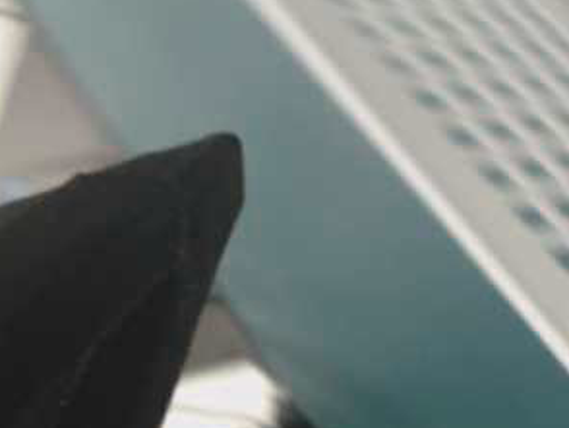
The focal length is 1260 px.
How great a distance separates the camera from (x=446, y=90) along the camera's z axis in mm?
348

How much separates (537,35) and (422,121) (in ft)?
0.239

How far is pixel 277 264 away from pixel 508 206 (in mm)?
238

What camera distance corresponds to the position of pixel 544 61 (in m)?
0.374

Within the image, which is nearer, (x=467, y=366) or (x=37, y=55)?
(x=467, y=366)

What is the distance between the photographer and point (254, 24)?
525mm

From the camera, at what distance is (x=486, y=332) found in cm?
47.3

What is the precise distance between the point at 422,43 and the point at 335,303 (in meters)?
0.193

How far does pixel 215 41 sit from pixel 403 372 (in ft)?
0.535

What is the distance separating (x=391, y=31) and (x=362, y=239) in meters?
0.158

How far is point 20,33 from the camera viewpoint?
0.674 meters

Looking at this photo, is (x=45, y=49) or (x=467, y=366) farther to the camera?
(x=45, y=49)

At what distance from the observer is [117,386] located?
13.9 centimetres

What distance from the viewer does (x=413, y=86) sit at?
1.124 ft

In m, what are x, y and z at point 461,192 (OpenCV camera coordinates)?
(0.044, -0.005, 0.314)

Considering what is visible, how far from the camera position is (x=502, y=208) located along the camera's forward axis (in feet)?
1.039

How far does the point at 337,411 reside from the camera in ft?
1.813

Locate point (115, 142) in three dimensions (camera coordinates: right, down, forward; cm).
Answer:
(-8.2, -3.5, 62.4)

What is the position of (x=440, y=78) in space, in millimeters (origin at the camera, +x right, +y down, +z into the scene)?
(44, -38, 351)

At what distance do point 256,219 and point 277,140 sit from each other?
0.142 ft
